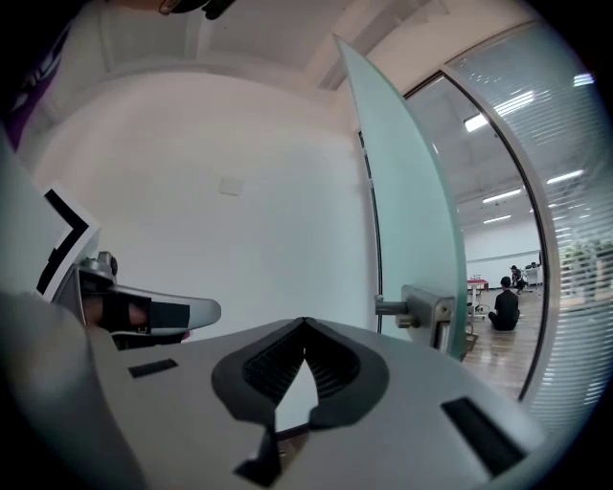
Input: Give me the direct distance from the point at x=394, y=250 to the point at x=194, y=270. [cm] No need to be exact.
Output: Around 104 centimeters, point to point.
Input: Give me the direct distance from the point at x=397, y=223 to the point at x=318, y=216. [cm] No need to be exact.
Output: Around 50 centimeters, point to point.
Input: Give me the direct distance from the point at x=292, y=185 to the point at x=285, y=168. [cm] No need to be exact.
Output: Around 11 centimeters, point to point.
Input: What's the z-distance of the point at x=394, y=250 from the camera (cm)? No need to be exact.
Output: Maybe 82 centimeters.
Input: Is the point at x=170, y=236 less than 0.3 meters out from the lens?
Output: no
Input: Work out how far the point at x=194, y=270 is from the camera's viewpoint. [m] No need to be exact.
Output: The camera is 0.48 meters from the point at x=194, y=270.
